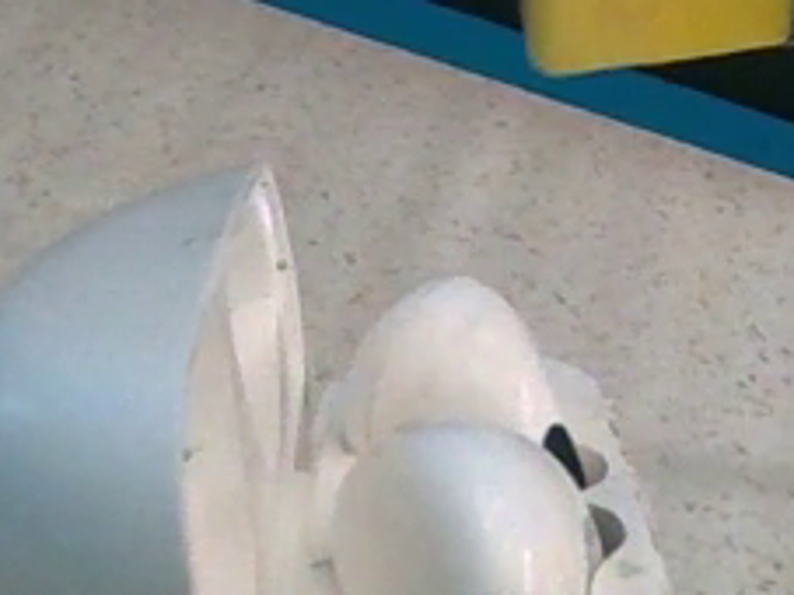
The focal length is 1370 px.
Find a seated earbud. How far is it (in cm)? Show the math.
Pixel: (456, 530)
Edges: (334, 565), (592, 565)
Apparent size = 592 - 334 = 258 px
Physical size ≈ 1.3 cm
Distance from the camera = focal length · physical size / apparent size = 1370 · 1.3 / 258 = 6.9 cm
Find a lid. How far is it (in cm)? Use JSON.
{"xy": [113, 411], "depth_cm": 6.0}
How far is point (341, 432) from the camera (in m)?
0.081
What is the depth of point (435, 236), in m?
0.523
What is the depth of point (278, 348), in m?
0.082
